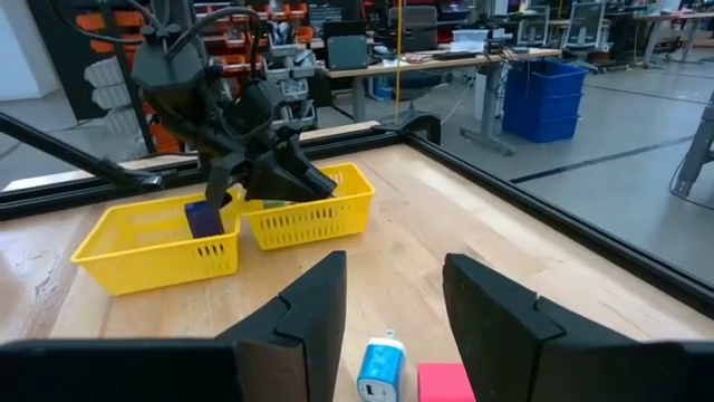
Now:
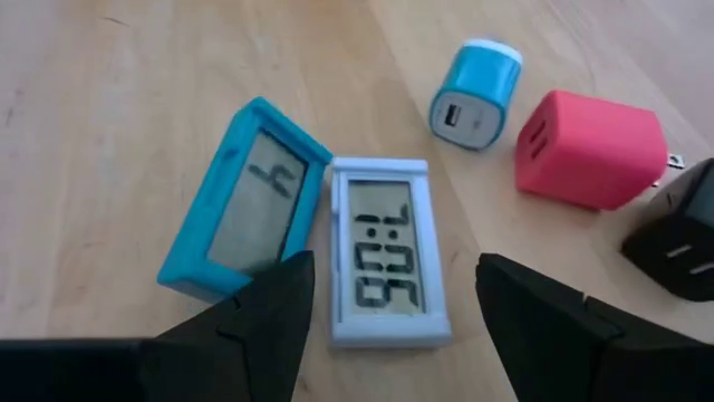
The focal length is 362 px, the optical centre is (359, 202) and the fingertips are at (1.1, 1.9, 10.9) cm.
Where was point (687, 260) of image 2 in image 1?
out of view
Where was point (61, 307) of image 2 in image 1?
out of view
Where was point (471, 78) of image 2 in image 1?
[375, 369]
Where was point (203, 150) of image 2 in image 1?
out of view
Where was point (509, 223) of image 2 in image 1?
out of view
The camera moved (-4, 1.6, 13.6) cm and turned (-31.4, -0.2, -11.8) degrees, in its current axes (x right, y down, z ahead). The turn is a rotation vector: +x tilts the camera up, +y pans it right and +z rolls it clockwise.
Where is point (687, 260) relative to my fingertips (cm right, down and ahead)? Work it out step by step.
In image 1: out of view, so can't triangulate
Estimated depth: about 12.2 cm
Right of the camera: about 11.2 cm
Down from the camera: about 2.0 cm
From the fingertips = (right, down, depth) - fingertips = (11.2, 2.0, 12.2) - (1.1, 1.9, 10.9) = (10.1, 0.1, 1.3) cm
If I closed now, would that point be between the fingertips? no
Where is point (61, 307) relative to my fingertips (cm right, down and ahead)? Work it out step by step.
In image 1: out of view, so can't triangulate
Estimated depth: about 10.7 cm
Right of the camera = (x - centre x) * depth / focal length = (61 - 359) * 10.7 / 362 = -8.8 cm
Down from the camera = (y - centre y) * depth / focal length = (307 - 202) * 10.7 / 362 = 3.1 cm
From the fingertips = (right, down, depth) - fingertips = (-8.8, 3.1, 10.7) - (1.1, 1.9, 10.9) = (-9.9, 1.2, -0.2) cm
If I closed now, would that point be between the fingertips? no
